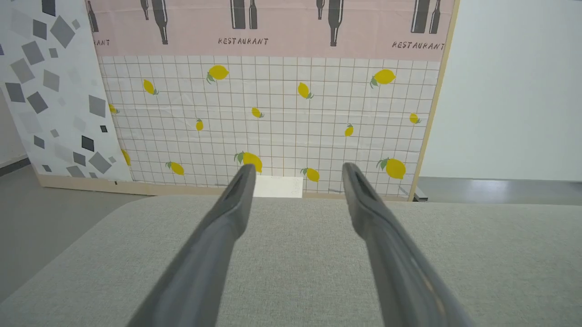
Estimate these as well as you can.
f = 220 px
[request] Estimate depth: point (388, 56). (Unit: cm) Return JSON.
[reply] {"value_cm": 76.6}
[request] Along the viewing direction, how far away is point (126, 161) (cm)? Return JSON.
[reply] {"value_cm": 101.6}
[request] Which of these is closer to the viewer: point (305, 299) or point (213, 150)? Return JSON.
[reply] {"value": "point (305, 299)"}
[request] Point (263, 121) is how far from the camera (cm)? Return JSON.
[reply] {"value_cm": 89.1}
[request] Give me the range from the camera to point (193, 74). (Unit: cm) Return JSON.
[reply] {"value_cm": 83.7}
